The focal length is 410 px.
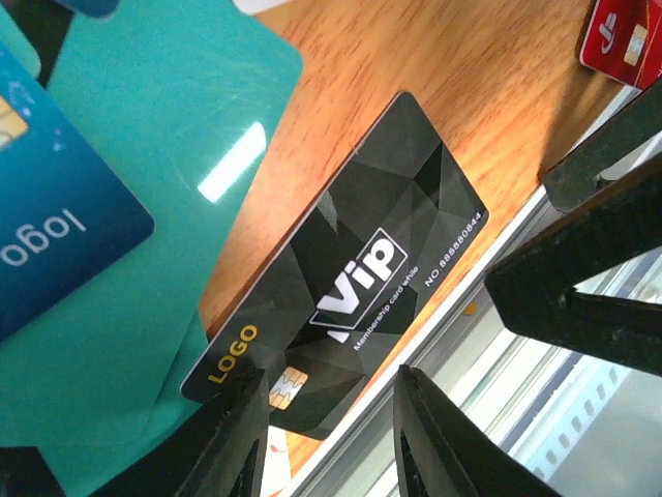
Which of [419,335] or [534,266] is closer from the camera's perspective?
[534,266]

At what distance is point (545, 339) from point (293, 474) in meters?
0.082

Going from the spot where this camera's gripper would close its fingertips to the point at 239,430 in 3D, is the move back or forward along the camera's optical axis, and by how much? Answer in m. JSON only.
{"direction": "back", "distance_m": 0.021}

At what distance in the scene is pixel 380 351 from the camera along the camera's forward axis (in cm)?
11.9

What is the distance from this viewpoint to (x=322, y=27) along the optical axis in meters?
0.078

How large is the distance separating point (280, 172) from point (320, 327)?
0.135 ft

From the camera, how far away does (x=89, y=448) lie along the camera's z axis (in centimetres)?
8.0

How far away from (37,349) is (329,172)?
6.4cm

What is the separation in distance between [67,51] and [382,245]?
7.5cm

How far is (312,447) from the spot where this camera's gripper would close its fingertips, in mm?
36

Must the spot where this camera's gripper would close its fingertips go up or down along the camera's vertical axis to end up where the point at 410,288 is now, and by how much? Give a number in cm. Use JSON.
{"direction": "up", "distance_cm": 2.2}

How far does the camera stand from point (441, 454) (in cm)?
6.2

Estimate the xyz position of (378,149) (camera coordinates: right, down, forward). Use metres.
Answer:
(0.012, -0.022, 0.094)

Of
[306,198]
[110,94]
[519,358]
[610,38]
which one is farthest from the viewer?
[519,358]

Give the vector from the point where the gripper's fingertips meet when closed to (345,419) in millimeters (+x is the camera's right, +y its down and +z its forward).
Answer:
(6, 25, 42)

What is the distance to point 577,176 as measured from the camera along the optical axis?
0.412 ft

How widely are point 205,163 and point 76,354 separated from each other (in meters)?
0.041

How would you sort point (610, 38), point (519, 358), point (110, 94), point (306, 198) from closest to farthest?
point (110, 94), point (306, 198), point (610, 38), point (519, 358)

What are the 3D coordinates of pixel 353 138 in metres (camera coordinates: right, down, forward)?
(0.006, -0.024, 0.091)

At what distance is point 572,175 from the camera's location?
0.126 m

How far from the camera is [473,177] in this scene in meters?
0.116

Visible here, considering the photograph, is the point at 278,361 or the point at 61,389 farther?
the point at 278,361

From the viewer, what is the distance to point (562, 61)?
11.8 cm

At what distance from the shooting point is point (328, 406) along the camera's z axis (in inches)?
4.53

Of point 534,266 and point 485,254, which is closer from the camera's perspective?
point 534,266

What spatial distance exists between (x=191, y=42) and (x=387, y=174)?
0.051 meters

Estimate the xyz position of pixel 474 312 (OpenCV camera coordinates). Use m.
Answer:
(0.057, 0.026, 0.158)
